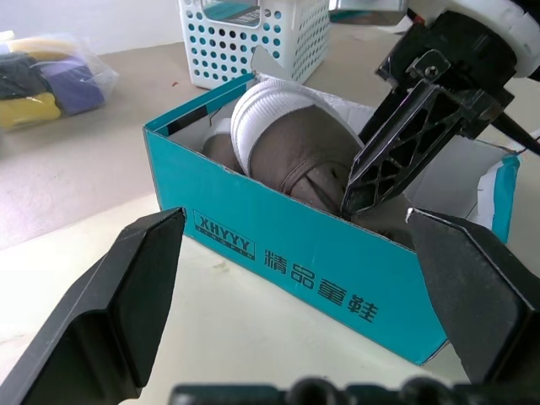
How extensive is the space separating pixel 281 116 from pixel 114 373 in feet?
0.547

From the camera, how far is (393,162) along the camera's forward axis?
0.513 ft

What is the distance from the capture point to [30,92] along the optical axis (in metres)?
0.361

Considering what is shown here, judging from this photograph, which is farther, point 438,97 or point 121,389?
point 438,97

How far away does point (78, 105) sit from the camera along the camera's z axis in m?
0.397

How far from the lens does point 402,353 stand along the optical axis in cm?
20.1

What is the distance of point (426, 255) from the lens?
0.301 feet

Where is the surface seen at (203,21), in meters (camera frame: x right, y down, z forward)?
(-0.081, -0.226, 0.409)

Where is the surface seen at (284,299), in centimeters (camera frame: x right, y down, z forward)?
(1.1, 6.6, 22.8)

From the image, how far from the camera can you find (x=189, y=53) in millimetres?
451

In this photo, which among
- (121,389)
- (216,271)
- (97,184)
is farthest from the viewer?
(97,184)

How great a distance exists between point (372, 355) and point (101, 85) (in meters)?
0.419

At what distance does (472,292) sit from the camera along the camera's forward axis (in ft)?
0.235

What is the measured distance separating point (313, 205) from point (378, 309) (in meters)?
0.072

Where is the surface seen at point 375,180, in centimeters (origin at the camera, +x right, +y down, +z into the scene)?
(5.3, -1.1, 16.3)

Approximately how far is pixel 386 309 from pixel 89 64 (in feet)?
1.376

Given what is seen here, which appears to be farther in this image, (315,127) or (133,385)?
(315,127)

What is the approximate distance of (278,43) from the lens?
397 millimetres

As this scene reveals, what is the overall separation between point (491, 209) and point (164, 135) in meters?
0.201

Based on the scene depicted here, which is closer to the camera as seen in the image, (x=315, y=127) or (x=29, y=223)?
(x=315, y=127)

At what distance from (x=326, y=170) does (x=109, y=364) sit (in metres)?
0.144

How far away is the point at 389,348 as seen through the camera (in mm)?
205

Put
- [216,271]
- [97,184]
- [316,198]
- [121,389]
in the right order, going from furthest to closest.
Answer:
[97,184] → [216,271] → [316,198] → [121,389]
